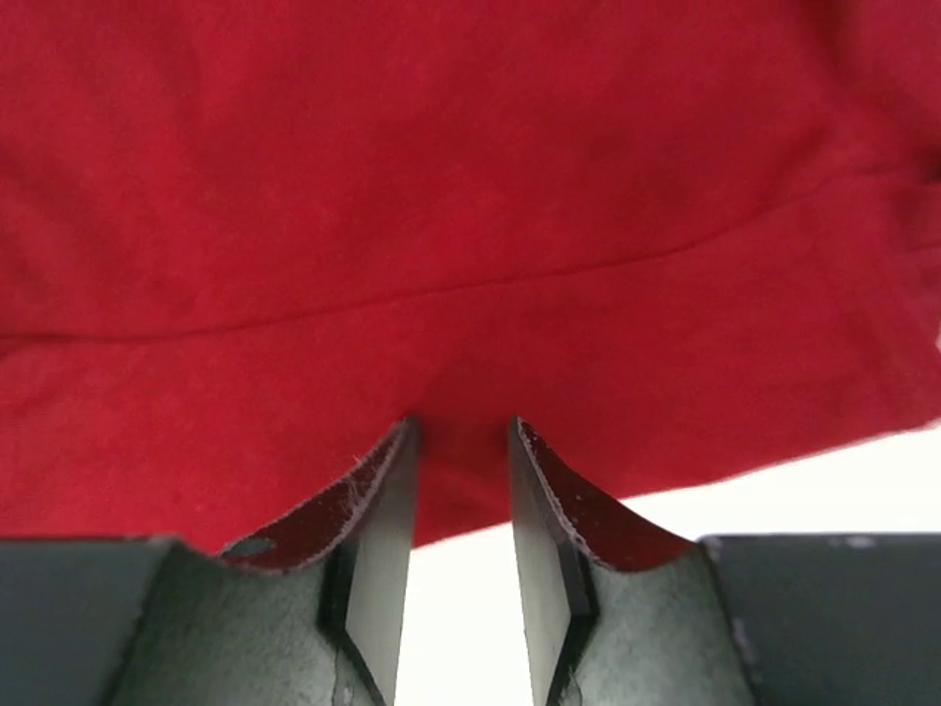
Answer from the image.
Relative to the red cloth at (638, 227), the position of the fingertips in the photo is lower.
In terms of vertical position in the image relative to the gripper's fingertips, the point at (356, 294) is further up.
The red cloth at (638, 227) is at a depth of 5.6in.
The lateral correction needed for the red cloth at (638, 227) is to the right.
